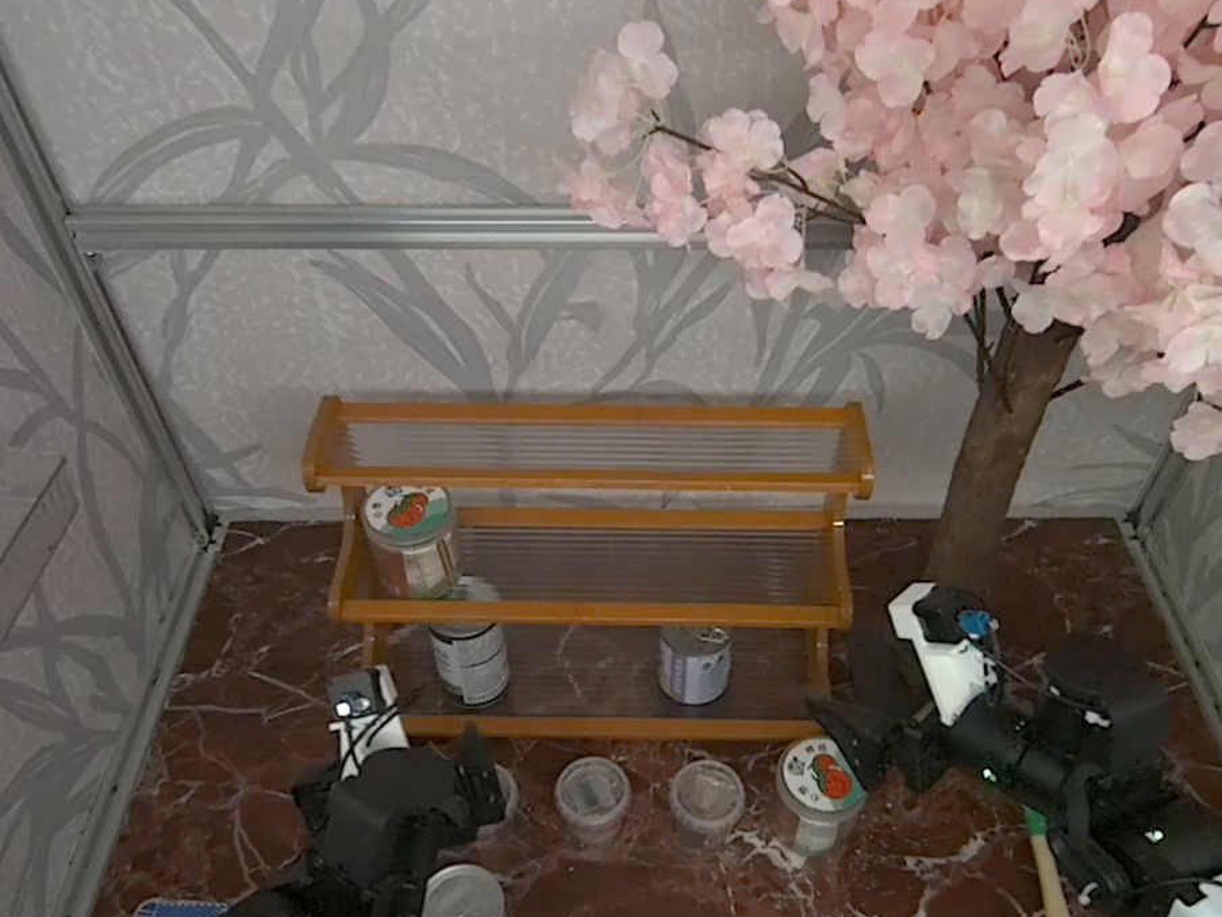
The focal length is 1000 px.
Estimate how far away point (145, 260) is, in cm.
100.7
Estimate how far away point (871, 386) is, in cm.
114.1
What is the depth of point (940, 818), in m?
0.973
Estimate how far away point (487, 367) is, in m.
1.113
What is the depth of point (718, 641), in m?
0.993
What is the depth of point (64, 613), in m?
0.997
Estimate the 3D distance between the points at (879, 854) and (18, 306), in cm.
95.5
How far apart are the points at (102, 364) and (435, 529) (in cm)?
45.7
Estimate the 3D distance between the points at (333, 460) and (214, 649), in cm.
33.5
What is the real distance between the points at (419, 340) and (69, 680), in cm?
50.3
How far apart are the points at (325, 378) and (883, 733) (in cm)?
76.5
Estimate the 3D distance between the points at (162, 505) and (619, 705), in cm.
61.4
